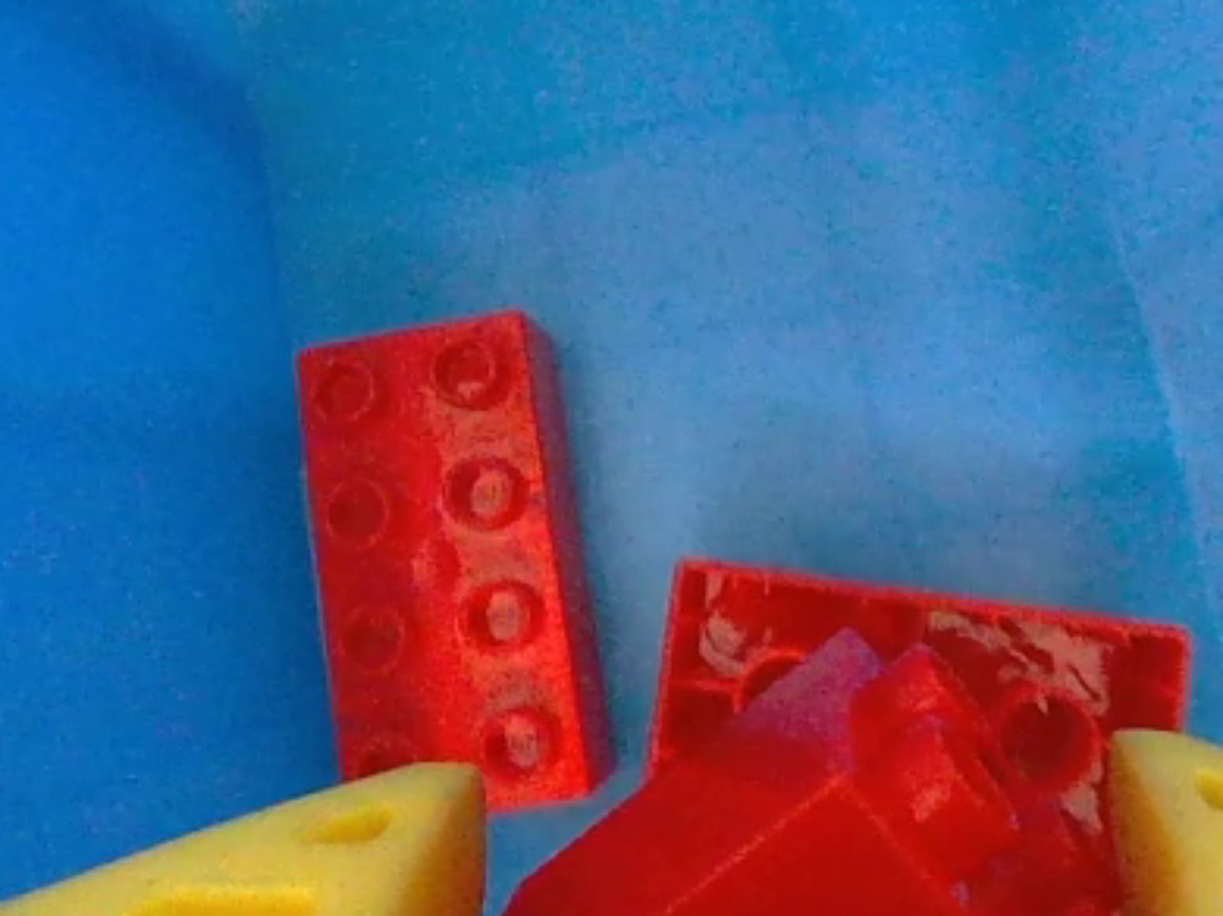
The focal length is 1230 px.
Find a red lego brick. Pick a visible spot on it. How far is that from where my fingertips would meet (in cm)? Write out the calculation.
Where the fingertips would meet: pixel (777, 813), depth ~ 9.3 cm
Red lego brick: pixel (462, 654), depth ~ 15.8 cm
Ahead = object depth - fingertip depth = 15.8 - 9.3 = 6.5 cm
Right of the fingertips ~ -4.0 cm
Down from the fingertips ~ 0.4 cm
Distance = sqrt(ahead**2 + right**2 + down**2) = sqrt(6.5**2 + (-4.0)**2 + 0.4**2) = 7.6 cm
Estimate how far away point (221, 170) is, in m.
0.176
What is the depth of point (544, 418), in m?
0.167
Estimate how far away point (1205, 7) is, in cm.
13.4
